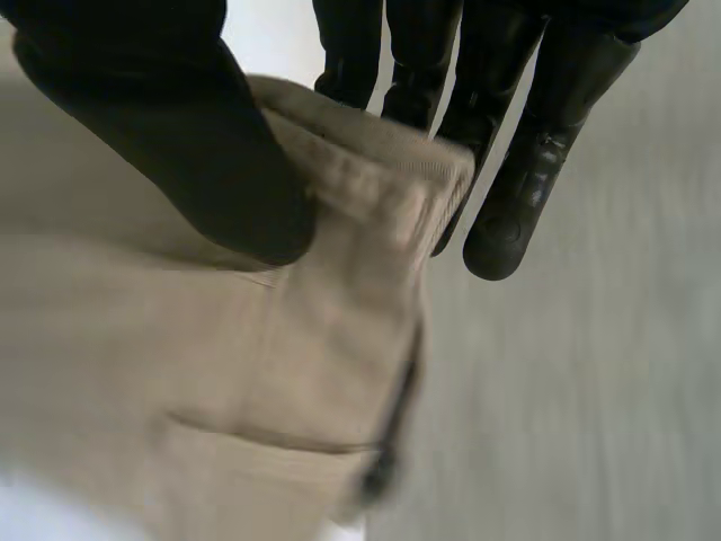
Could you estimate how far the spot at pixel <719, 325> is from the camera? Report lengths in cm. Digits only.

48.0

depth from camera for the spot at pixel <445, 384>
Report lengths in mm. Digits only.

598

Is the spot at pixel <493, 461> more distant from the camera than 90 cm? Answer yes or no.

no

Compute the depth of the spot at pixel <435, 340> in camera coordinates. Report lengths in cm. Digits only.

60.7

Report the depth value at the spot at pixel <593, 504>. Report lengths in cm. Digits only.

51.7

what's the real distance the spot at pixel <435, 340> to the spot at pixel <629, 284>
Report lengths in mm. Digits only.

244

